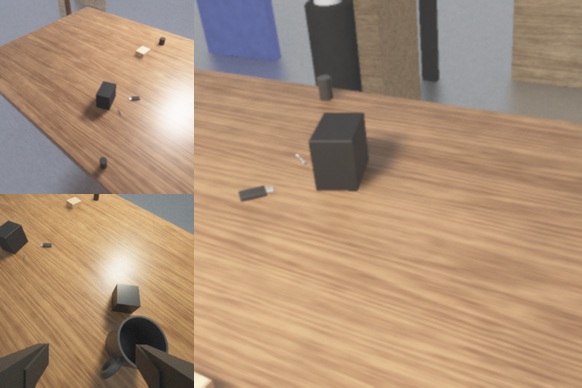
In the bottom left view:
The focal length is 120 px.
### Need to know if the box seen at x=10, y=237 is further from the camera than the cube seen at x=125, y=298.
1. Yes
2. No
1

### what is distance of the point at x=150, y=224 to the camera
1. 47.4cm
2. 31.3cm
1

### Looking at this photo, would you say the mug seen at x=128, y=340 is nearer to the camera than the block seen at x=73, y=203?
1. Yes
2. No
1

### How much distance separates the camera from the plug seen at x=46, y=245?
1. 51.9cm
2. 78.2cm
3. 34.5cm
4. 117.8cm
3

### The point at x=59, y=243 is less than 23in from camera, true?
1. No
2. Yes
2

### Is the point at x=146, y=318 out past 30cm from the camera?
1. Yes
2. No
2

